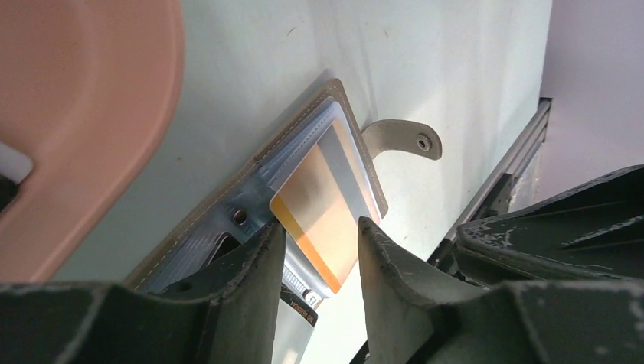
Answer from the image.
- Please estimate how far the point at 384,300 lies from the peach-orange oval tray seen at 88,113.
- Close to 90 millimeters.
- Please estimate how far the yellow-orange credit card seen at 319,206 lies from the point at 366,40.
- Close to 89 millimeters.
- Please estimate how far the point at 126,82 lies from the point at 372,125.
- Close to 135 millimeters.
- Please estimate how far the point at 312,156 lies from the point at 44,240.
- Close to 103 millimeters.
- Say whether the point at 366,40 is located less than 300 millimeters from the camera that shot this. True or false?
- true
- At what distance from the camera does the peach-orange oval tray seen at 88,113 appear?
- 85 millimeters from the camera.
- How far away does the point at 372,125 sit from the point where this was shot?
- 188 millimeters or so.
